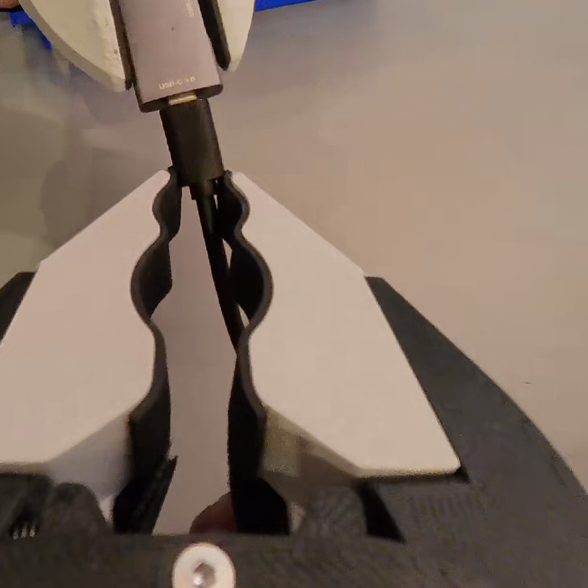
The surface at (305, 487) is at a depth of 7cm.
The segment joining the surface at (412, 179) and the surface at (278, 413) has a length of 26cm.
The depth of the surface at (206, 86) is 12cm.
